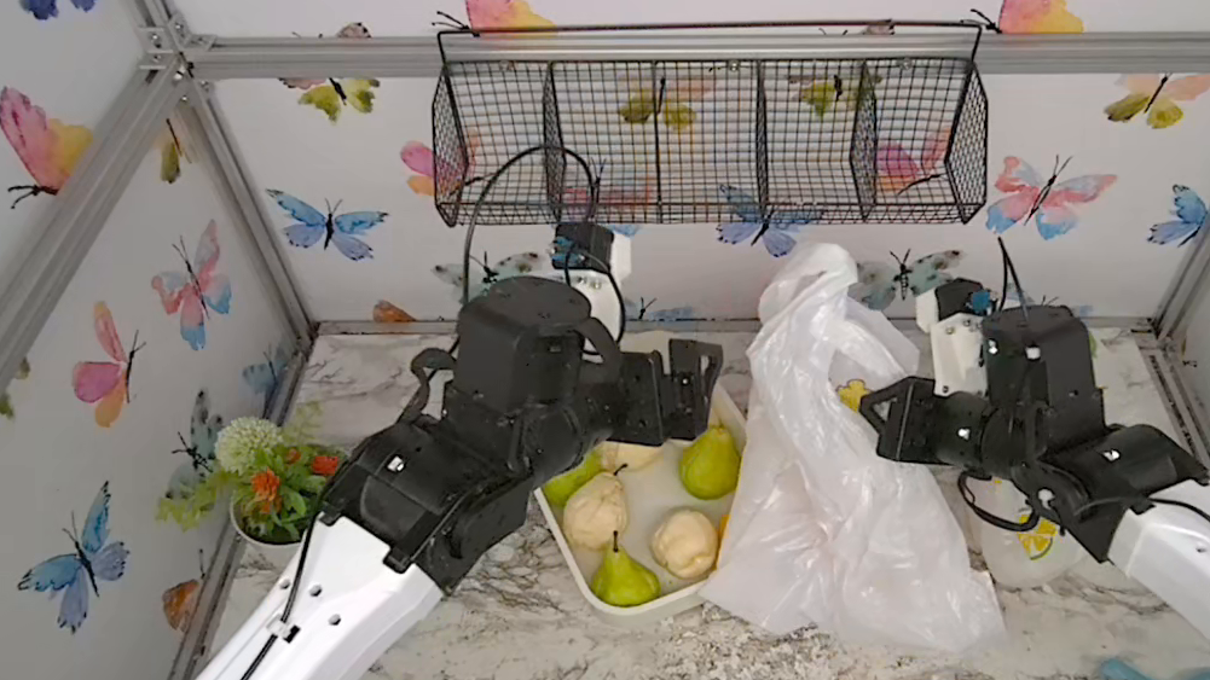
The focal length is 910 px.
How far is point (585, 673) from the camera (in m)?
0.93
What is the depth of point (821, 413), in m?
0.77
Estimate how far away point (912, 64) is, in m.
0.95
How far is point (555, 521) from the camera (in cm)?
96.8
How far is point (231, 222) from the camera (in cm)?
108.7
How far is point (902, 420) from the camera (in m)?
0.70
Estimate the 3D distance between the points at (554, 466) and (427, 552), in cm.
11.3
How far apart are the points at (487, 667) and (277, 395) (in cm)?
53.7
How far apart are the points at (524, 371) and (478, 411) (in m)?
0.04
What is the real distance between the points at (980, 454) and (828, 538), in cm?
18.2
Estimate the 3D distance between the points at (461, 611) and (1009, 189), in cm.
81.3
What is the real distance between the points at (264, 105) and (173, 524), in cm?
47.1
